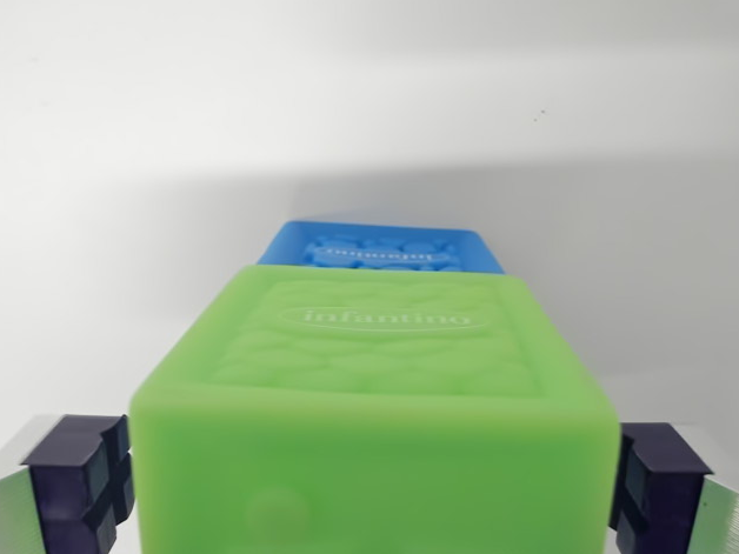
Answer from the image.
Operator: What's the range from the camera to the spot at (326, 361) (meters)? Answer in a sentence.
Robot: The camera is separated from the spot at (326, 361) by 0.076m.
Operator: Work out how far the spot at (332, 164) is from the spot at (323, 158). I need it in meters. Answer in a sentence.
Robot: The straight-line distance between the spot at (332, 164) and the spot at (323, 158) is 0.003m.
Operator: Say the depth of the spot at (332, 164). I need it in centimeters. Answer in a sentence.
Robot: The spot at (332, 164) appears at a camera distance of 16.2cm.
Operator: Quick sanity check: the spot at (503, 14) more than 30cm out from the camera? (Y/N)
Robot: N
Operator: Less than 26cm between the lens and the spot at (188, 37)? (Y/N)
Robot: Y
